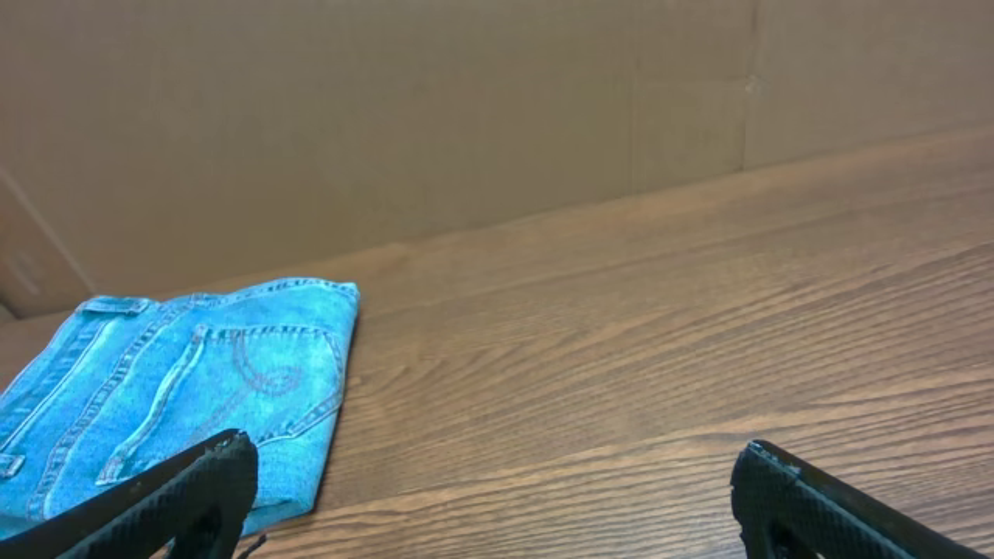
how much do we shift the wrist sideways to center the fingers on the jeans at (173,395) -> 22.9cm to the left, roughly.
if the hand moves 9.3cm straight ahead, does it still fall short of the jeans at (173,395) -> Yes.
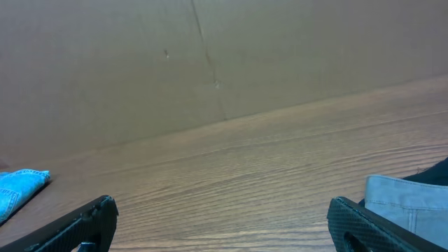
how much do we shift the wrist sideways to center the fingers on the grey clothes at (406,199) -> 20.8cm to the right, roughly.
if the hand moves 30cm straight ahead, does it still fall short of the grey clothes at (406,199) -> No.
